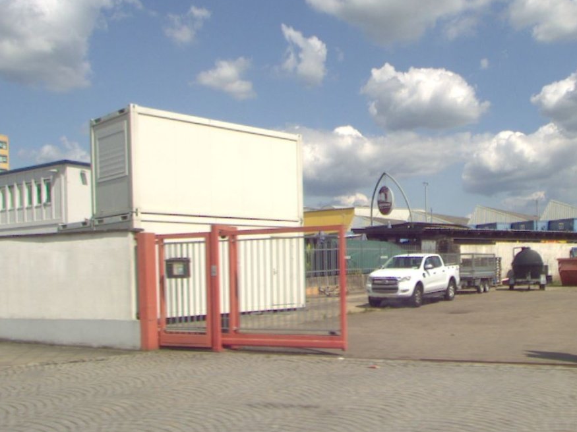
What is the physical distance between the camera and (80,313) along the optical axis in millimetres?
12559

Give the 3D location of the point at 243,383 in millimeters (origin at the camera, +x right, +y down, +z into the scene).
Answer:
(-585, 2128, 8501)

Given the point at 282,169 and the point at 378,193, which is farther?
the point at 378,193

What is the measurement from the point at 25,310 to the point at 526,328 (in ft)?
34.8

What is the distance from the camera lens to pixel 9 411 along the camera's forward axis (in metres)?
7.41

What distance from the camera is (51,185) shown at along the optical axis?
48.6 metres

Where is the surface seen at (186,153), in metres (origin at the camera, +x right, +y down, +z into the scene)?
(-2.83, -1.70, 19.10)

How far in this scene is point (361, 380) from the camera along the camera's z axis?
27.4ft

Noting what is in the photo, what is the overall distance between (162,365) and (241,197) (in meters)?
10.4

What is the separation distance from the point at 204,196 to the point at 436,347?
1013 cm

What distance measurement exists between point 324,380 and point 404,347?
3.22 meters

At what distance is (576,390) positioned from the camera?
22.7ft

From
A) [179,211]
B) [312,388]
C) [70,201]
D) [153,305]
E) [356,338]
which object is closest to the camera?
[312,388]

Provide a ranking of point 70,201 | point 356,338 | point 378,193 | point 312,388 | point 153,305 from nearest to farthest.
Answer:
point 312,388 → point 153,305 → point 356,338 → point 70,201 → point 378,193

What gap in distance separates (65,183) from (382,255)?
68.9 feet

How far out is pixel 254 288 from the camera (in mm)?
20210

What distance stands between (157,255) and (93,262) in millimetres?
1343

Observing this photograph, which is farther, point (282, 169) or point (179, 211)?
point (282, 169)

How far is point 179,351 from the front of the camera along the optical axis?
11.7 m

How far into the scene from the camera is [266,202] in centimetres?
2082

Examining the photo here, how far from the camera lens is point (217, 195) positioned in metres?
19.6

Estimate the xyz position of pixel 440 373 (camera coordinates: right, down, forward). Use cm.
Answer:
(208, 206, 853)
